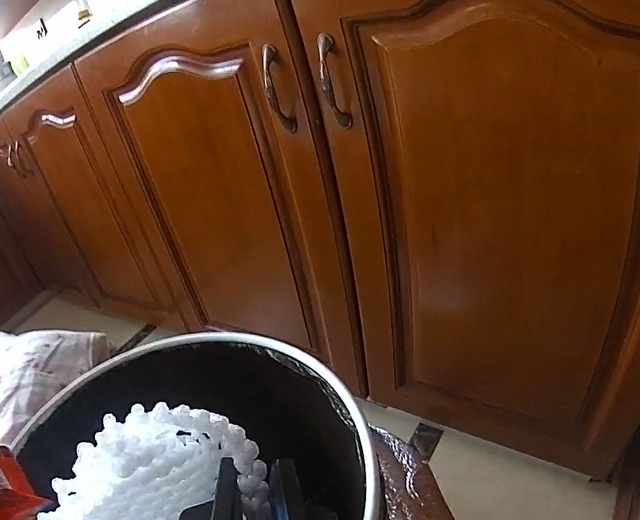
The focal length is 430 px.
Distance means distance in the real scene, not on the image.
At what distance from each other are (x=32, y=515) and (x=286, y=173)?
496 millimetres

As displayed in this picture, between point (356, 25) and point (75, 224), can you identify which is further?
point (75, 224)

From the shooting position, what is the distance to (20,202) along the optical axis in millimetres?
1115

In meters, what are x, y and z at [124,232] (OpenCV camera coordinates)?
(-0.425, -0.075, 0.879)

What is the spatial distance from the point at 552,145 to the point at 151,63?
0.533m

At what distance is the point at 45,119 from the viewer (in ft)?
2.567

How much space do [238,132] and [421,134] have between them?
0.823ft

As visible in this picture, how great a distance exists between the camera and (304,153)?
20.85 inches

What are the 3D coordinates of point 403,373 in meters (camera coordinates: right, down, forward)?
(0.137, 0.176, 0.664)

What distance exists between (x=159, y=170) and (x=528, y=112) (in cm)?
57.8

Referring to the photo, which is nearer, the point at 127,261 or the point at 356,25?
the point at 356,25

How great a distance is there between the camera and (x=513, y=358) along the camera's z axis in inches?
20.75

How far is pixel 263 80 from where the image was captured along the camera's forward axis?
492 millimetres

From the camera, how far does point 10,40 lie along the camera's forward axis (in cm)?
157.4

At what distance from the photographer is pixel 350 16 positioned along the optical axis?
403 millimetres

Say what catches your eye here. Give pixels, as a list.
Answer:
- white foam net sleeve (154, 480)

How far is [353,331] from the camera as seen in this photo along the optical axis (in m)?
0.667

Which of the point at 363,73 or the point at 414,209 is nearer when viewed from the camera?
the point at 363,73
